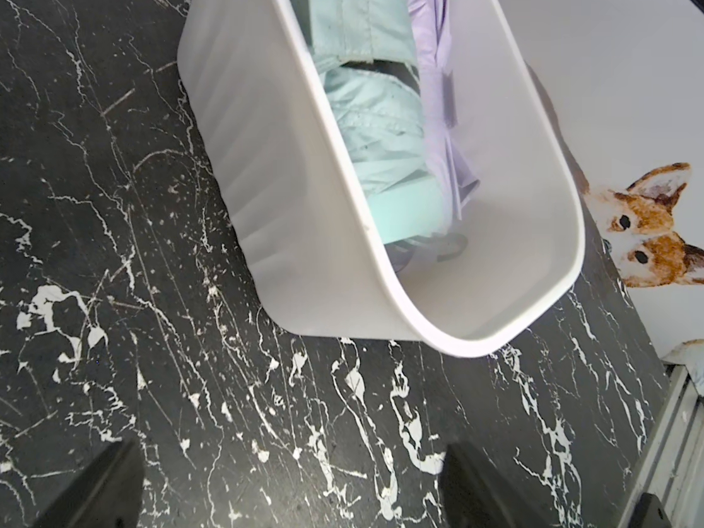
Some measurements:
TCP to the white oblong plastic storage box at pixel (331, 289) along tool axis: 0.097 meters
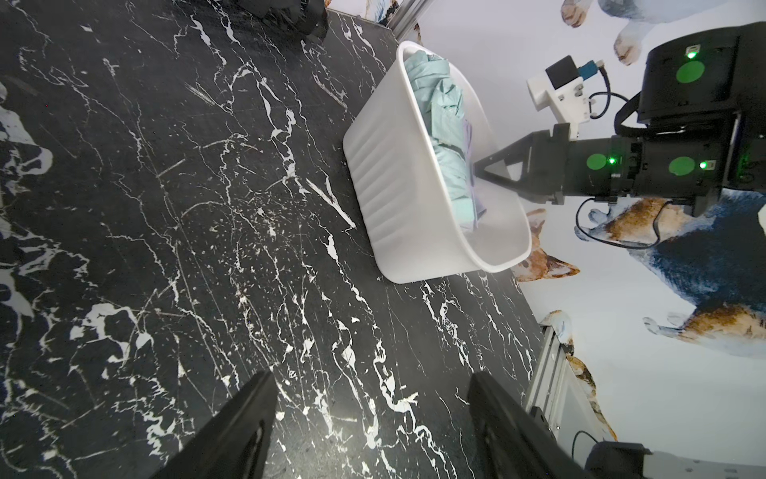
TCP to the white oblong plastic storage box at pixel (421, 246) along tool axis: 0.174 meters
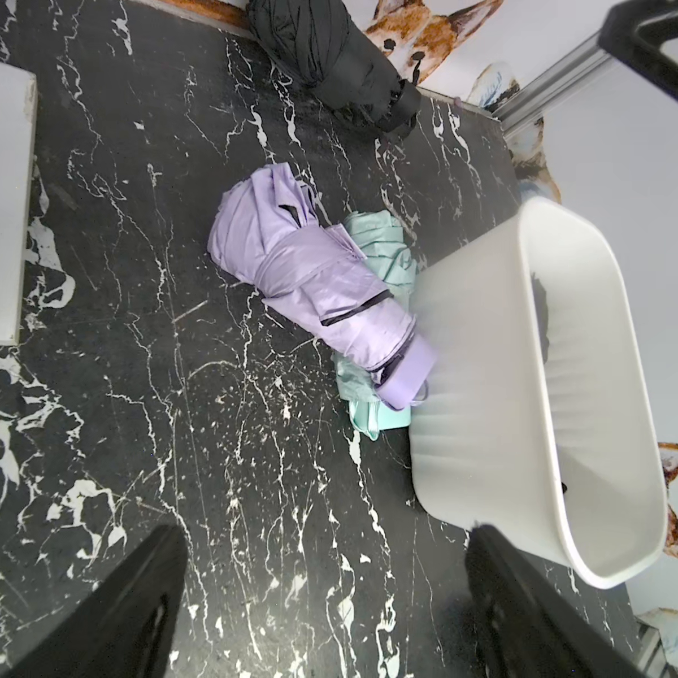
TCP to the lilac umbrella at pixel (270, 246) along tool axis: 0.174 meters
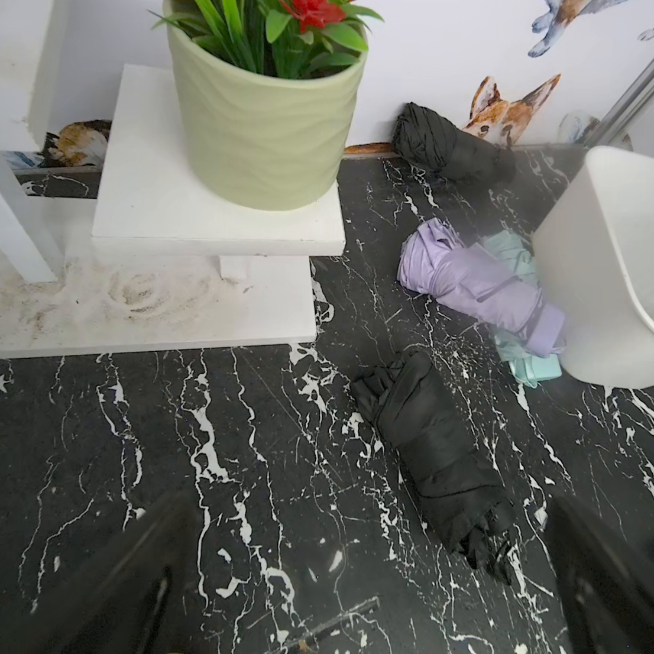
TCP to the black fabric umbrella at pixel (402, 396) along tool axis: 0.201 meters
